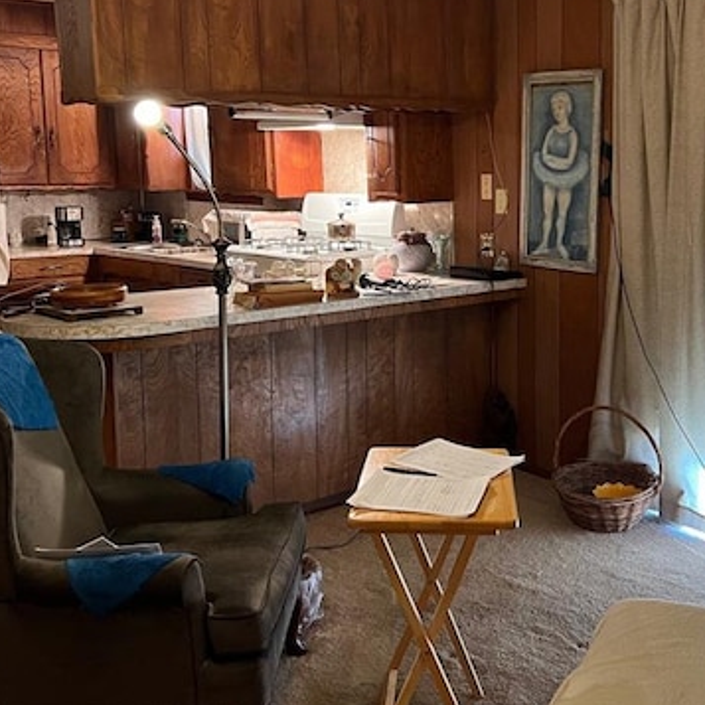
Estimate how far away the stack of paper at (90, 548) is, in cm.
222.7
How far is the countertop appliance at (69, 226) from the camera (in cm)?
657.0
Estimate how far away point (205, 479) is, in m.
2.74
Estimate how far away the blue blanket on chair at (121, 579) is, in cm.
209.8
